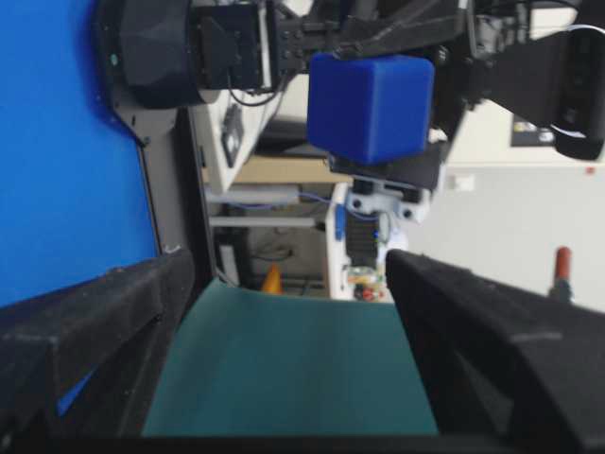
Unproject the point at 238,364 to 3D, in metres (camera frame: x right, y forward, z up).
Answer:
(-0.075, 0.775, -0.163)

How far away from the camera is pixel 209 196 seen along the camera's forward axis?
284.0cm

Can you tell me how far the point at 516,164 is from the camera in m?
2.709

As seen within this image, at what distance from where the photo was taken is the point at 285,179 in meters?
2.756

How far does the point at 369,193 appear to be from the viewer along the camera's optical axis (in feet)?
1.134

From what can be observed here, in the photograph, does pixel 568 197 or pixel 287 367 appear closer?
pixel 287 367

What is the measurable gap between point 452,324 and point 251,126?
1.245 meters

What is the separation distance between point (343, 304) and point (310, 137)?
0.670 metres

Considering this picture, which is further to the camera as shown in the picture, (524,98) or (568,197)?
(568,197)

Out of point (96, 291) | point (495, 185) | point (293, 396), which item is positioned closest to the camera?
point (96, 291)

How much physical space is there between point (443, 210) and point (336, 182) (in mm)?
689

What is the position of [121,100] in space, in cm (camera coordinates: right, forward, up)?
(-18.2, 63.1, 13.8)

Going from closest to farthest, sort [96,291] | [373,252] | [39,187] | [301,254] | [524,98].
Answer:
[96,291] < [524,98] < [39,187] < [373,252] < [301,254]

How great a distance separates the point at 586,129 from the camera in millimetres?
321

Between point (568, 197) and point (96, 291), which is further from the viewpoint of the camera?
point (568, 197)

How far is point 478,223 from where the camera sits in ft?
10.179

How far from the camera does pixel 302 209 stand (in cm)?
290.1

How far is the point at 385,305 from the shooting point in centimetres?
91.9

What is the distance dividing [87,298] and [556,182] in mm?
3124

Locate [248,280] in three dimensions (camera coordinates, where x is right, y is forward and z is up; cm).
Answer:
(-28.4, 347.6, -25.7)

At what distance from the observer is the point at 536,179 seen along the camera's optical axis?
2.964 metres

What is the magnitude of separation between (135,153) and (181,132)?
0.489 feet

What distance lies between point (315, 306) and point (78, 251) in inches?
16.09
